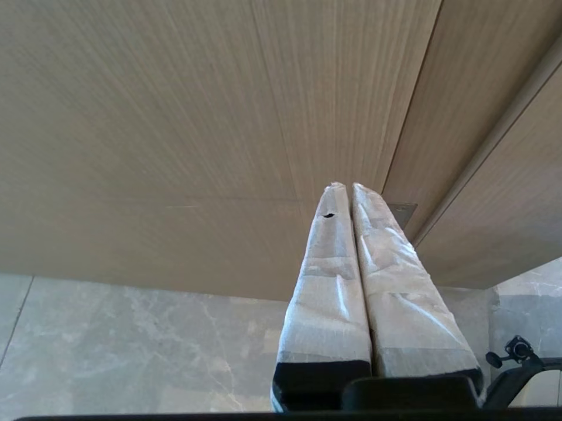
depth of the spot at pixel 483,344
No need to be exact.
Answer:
From where the picture was taken, the spot at pixel 483,344 is about 62 cm away.
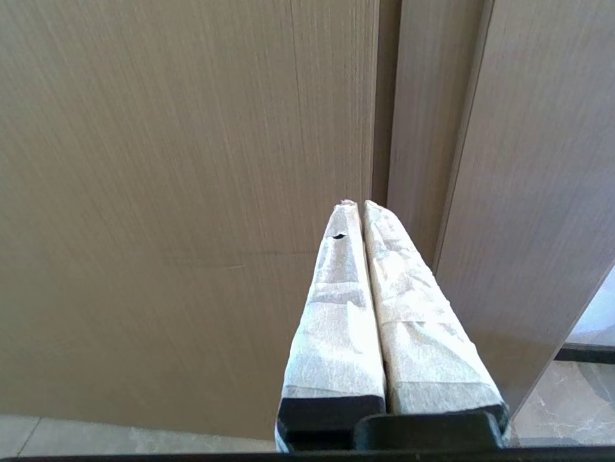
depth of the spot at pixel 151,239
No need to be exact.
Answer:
From where the picture was taken, the spot at pixel 151,239 is about 41 cm away.
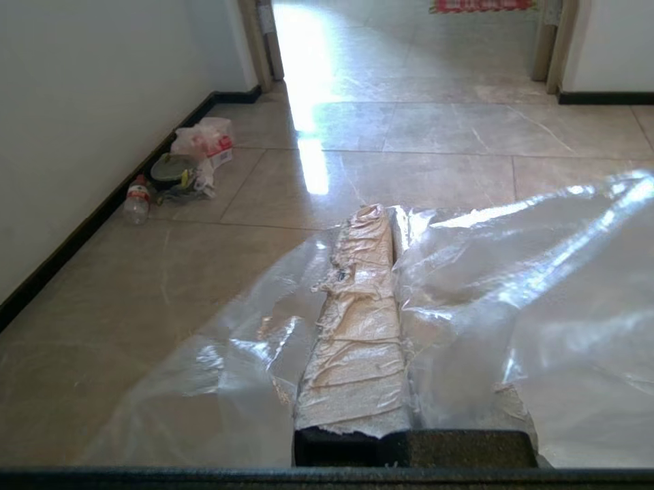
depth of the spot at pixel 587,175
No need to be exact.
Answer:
From where the picture was taken, the spot at pixel 587,175 is about 122 cm away.
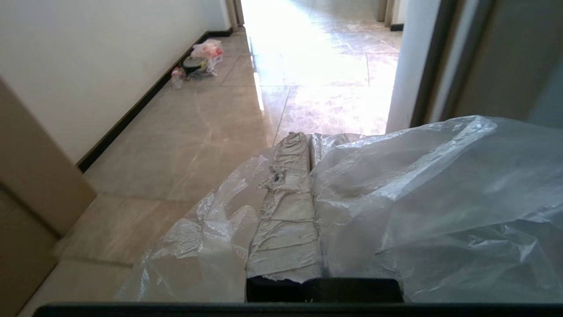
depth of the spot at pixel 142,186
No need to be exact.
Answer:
From where the picture was taken, the spot at pixel 142,186 is about 107 cm away.
